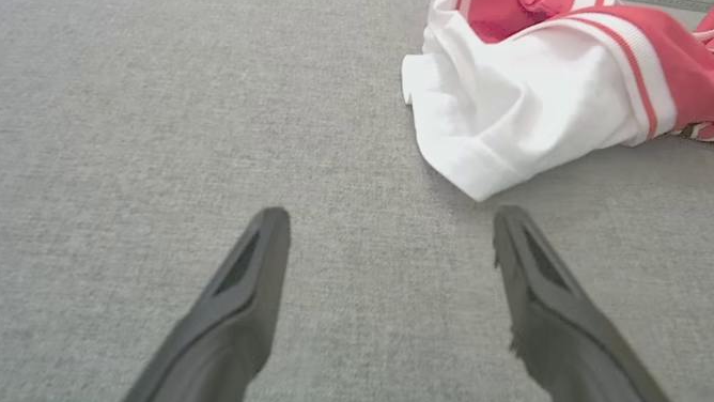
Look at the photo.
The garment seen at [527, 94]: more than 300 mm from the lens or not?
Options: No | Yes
No
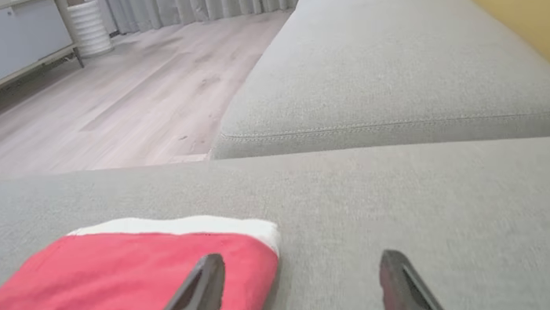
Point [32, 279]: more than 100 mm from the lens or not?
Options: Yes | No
Yes
